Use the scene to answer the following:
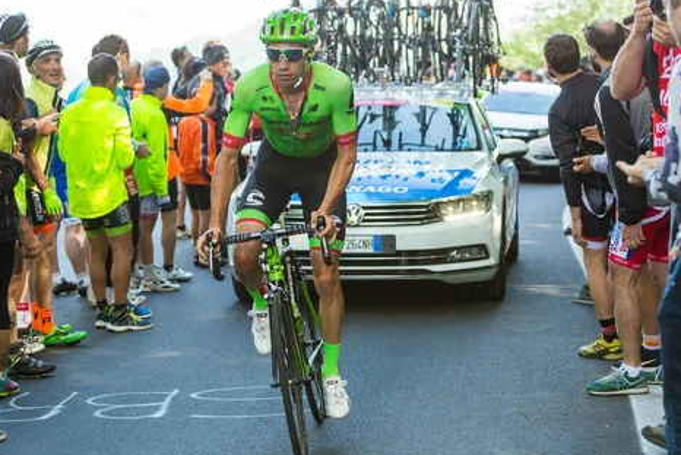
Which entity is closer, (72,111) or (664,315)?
(664,315)

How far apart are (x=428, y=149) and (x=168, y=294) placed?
9.04 feet

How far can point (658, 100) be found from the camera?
259 inches

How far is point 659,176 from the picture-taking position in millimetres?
4541

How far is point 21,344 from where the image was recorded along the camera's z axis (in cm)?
864

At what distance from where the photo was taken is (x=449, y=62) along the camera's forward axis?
56.2ft

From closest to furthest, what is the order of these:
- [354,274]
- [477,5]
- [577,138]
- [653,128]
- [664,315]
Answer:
1. [664,315]
2. [653,128]
3. [577,138]
4. [354,274]
5. [477,5]

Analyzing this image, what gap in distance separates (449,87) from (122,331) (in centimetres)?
478

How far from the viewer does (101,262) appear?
33.8 ft

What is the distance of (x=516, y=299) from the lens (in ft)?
37.0

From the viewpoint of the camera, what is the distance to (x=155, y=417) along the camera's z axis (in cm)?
746

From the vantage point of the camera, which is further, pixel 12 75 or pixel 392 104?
pixel 392 104

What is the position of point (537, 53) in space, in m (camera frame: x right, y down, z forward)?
(10.10, -8.94, 66.97)

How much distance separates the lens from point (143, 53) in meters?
62.3

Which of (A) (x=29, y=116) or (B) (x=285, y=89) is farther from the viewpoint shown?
(A) (x=29, y=116)

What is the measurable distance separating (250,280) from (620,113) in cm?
232

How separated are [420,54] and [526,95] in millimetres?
9272

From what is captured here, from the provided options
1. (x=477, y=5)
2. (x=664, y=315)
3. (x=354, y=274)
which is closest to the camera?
(x=664, y=315)

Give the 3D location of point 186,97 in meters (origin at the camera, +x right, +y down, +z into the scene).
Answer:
(-1.72, -1.45, 14.53)

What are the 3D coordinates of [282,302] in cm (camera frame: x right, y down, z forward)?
(-28, 37, 637)

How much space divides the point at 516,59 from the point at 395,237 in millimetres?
61764

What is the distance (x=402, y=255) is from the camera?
10.5 m

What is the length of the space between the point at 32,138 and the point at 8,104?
25.3 inches
